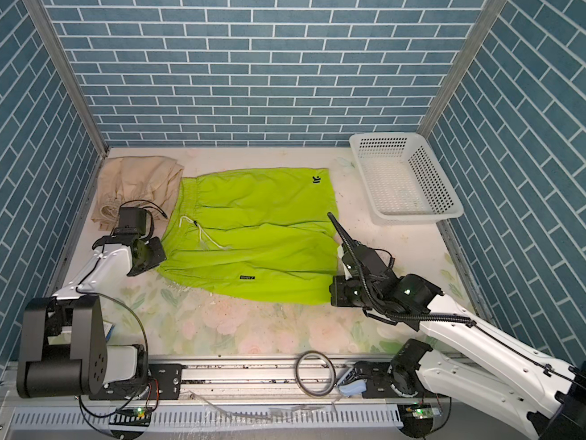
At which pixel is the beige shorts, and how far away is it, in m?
(138, 183), 1.093 m
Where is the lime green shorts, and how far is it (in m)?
(271, 234), 0.999 m
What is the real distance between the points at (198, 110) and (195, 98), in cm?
4.7
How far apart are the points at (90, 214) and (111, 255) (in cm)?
53.3
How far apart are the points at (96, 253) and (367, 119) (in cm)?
98.6
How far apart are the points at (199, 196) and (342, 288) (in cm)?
54.6
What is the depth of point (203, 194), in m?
1.082
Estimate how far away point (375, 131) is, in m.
1.235
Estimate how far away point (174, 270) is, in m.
0.901
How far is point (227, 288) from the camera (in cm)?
86.0
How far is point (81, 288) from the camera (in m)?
0.482
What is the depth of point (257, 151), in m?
1.250
